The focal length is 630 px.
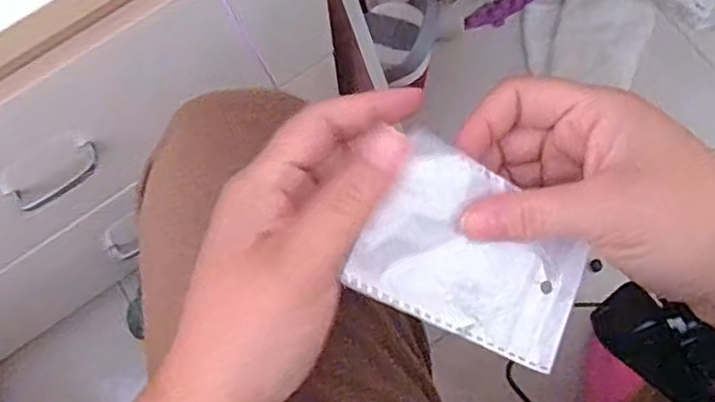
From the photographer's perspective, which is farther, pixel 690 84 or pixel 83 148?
pixel 690 84

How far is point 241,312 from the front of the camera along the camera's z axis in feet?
0.724

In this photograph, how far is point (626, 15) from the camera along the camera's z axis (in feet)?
2.807

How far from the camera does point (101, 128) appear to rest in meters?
0.486

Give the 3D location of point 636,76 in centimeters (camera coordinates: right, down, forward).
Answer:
(36.5, -16.2, 82.3)

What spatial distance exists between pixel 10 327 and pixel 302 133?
594 millimetres

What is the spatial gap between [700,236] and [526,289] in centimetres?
7.0

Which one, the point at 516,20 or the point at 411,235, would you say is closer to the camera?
the point at 411,235

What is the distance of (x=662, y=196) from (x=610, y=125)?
0.112 feet

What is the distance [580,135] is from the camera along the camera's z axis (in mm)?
259

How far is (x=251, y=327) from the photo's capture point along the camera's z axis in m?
0.220

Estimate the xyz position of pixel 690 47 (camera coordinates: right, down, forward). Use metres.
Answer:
(0.454, -0.209, 0.856)

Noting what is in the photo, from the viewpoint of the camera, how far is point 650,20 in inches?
33.69

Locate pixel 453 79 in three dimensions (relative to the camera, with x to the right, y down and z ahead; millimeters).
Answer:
(128, -163, 842)

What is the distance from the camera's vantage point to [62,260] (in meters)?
0.739

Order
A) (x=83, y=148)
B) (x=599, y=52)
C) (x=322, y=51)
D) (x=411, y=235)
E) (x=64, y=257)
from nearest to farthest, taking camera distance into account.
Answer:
(x=411, y=235) < (x=83, y=148) < (x=322, y=51) < (x=64, y=257) < (x=599, y=52)

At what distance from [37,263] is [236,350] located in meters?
0.590

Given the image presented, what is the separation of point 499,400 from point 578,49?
460 mm

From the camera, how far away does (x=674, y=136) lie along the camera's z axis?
250 millimetres

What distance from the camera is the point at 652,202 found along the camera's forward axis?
23.8cm

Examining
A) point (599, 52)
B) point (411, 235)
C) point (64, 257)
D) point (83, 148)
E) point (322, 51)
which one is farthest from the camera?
point (599, 52)

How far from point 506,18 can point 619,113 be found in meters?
0.670

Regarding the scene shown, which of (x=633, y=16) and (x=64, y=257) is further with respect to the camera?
(x=633, y=16)
